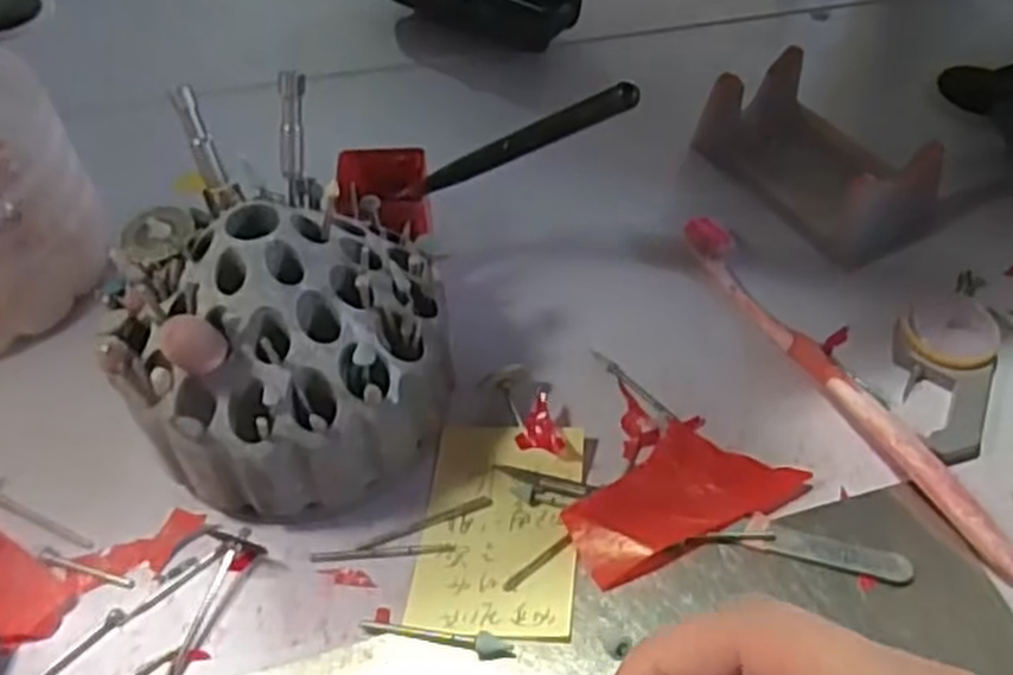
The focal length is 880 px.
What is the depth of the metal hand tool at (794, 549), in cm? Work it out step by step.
Edges: (709, 533), (913, 578)
Real span across the line of sight ~ 6.9 cm
Span in pixels = sqrt((913 - 709)**2 + (578 - 533)**2) = 209 px
Distance = focal length * real span / span in pixels = 880 * 6.9 / 209 = 29.1 cm
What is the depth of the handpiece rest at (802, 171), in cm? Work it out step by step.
Edges: (714, 83), (926, 228)
Real span across the line of sight ~ 11.8 cm
Span in pixels = sqrt((926 - 714)**2 + (228 - 83)**2) = 257 px
Distance = focal length * real span / span in pixels = 880 * 11.8 / 257 = 40.4 cm
